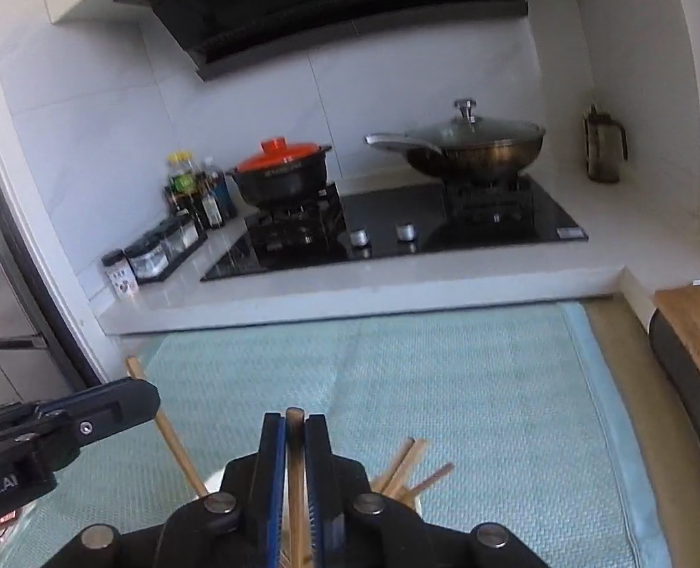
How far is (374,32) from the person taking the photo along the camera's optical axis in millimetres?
835

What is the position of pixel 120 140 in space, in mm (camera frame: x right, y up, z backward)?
(-572, 387, -857)

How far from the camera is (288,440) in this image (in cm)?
11.1

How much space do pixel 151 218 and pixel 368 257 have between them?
63.6 cm

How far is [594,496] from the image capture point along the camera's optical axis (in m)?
0.286

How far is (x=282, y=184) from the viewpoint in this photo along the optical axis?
0.800 meters

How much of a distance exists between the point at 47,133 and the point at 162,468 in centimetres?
72.6

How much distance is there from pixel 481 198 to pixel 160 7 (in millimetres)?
853

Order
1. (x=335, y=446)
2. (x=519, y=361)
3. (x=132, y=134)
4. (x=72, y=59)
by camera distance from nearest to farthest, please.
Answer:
1. (x=335, y=446)
2. (x=519, y=361)
3. (x=72, y=59)
4. (x=132, y=134)

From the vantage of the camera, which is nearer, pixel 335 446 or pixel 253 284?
pixel 335 446

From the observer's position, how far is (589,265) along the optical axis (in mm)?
528

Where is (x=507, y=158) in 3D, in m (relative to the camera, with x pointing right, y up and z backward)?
(0.288, 0.227, -0.656)

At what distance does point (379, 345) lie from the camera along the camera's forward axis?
1.841 ft

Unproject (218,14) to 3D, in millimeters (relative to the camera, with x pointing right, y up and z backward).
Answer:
(-285, 664, -764)

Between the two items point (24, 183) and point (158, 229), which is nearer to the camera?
point (24, 183)

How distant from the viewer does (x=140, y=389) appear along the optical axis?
0.145 meters

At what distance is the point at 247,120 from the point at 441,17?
23.90 inches

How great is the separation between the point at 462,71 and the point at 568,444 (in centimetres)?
90.8

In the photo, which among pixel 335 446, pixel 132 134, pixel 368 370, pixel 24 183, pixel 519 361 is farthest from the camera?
pixel 132 134

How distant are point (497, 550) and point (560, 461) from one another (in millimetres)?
352

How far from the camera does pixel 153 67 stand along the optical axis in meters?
0.985

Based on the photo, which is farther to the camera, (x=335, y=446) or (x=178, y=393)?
(x=178, y=393)

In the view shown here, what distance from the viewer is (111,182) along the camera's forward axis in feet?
2.697
